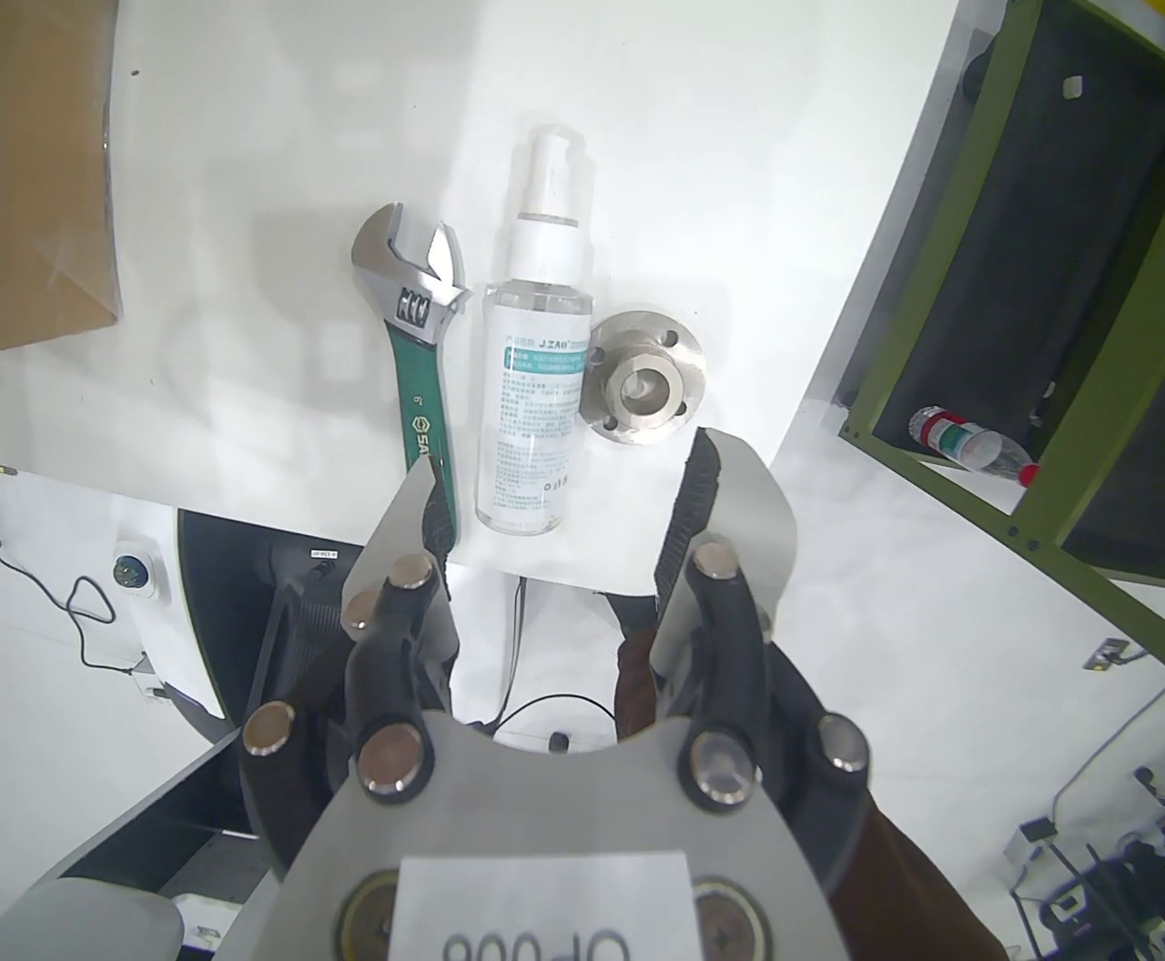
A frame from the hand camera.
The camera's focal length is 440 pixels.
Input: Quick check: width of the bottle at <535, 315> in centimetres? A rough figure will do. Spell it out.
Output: Four centimetres.
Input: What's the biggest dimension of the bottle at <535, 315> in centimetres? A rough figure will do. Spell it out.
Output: Fourteen centimetres.
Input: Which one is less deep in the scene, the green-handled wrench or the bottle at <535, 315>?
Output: The bottle.
